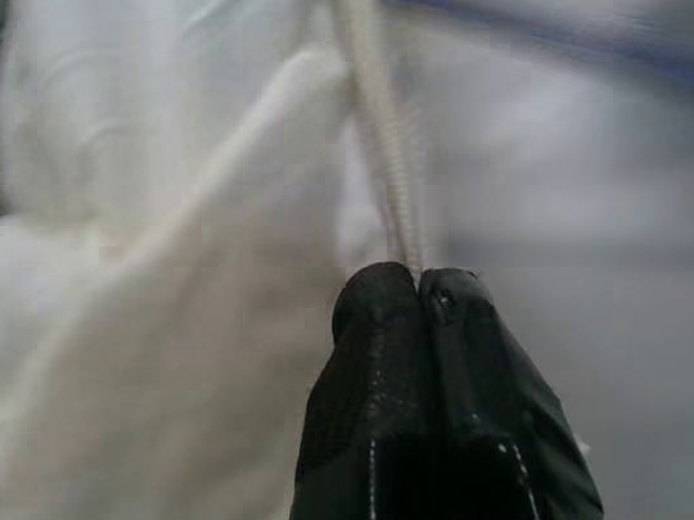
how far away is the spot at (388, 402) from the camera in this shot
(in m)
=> I'd estimate 0.061 m.
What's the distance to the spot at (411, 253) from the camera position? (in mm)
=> I'd estimate 92 mm.
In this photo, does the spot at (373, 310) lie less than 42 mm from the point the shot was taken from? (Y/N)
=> N
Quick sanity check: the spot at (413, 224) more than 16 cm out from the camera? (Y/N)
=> N
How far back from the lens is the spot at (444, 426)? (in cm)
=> It's roughly 6.1 cm from the lens.
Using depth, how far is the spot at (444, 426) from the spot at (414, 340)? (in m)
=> That's roughly 0.013 m.
